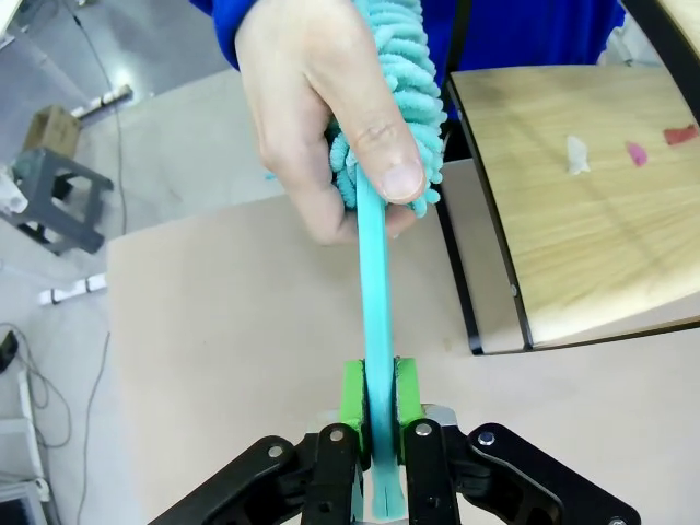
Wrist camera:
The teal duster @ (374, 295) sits 14 cm from the camera.
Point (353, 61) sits 13 cm from the camera.
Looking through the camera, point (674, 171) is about 23 cm away.
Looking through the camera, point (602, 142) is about 24 cm away.
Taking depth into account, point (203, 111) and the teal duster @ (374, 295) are 170 cm apart.
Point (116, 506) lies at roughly 116 cm from the camera.
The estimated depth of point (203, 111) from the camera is 154 cm.
